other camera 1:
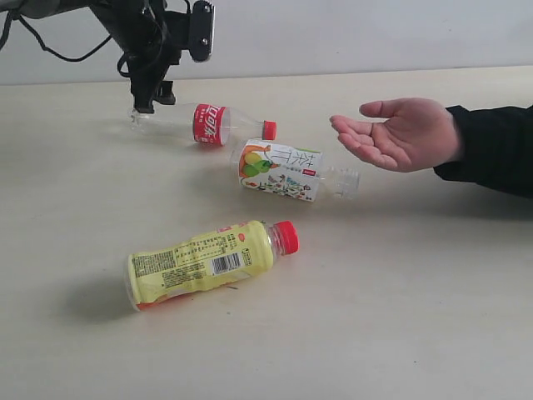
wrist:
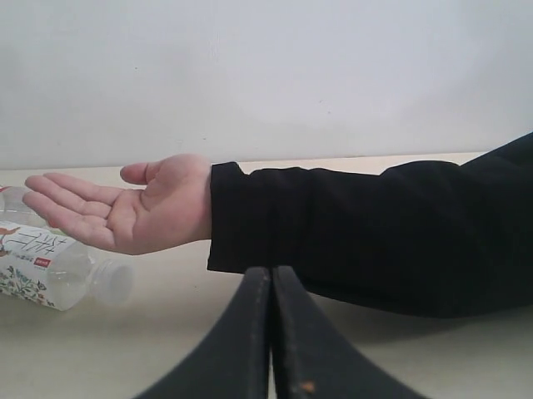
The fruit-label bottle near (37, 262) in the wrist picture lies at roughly 389 mm from the camera.
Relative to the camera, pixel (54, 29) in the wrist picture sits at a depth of 632 mm.
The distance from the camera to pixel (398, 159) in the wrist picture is 686 mm.
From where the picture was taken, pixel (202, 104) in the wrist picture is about 665 mm away.
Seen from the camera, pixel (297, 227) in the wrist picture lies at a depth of 287 mm.
